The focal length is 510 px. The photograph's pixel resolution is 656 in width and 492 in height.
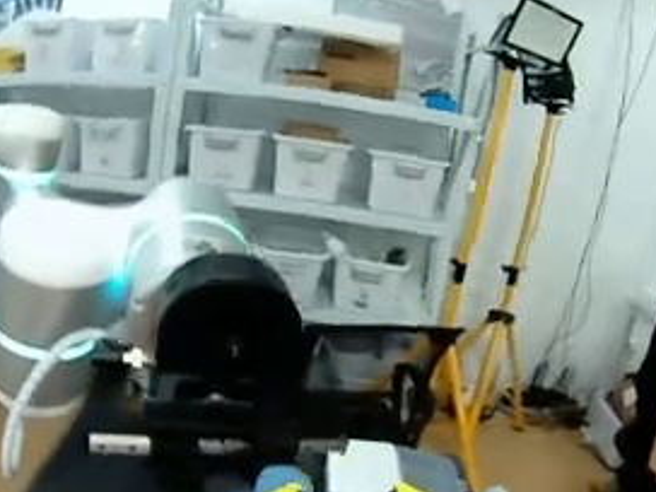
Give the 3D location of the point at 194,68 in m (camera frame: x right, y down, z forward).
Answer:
(-0.515, -0.692, 1.844)

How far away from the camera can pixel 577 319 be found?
2.53 metres

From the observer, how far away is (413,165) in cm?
182.2

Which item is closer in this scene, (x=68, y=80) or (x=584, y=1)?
(x=68, y=80)

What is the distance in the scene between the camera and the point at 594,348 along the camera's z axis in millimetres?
2559

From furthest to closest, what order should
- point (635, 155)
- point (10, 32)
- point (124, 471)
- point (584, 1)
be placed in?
1. point (635, 155)
2. point (584, 1)
3. point (10, 32)
4. point (124, 471)

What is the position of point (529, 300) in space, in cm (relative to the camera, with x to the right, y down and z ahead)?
(104.6, 26.6, 249.7)

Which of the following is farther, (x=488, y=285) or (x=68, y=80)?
(x=488, y=285)

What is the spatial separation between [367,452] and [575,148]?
7.031 ft

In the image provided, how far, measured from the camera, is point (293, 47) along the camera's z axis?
85.02 inches

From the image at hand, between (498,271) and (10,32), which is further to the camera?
(498,271)

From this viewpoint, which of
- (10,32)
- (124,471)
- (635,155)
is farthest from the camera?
(635,155)

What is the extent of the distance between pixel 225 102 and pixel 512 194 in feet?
4.67

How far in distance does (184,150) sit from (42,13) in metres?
0.90

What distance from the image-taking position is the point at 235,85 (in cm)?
179.2

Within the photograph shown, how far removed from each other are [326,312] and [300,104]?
0.94 meters

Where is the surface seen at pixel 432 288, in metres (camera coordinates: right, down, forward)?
(0.470, 0.185, 2.253)

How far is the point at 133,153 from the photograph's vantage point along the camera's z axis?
6.113 ft

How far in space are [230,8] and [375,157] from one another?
104.9 centimetres

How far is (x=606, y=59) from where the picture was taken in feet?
7.24

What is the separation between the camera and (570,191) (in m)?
2.37

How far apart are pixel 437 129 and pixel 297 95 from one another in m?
0.77

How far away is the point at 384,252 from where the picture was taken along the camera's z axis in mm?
2305
